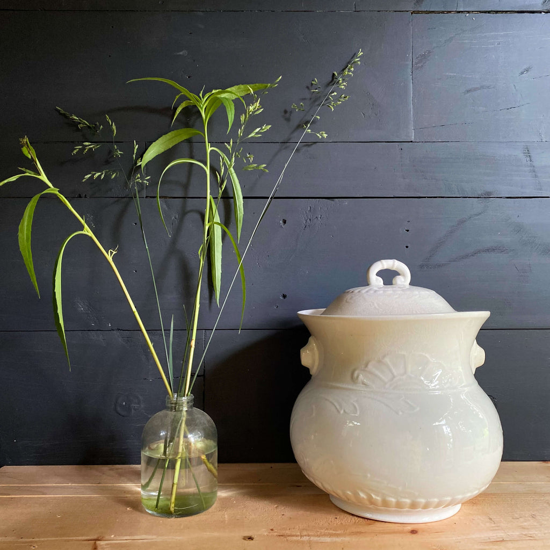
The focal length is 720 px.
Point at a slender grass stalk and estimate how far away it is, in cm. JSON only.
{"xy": [306, 129], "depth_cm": 101.5}
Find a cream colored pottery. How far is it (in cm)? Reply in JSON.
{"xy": [396, 403], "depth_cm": 80.0}
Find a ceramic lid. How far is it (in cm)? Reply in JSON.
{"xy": [387, 296], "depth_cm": 84.4}
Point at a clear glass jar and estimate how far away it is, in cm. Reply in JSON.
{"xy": [179, 460], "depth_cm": 84.7}
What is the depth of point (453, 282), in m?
1.02
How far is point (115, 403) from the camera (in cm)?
100.9
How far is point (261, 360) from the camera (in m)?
1.01
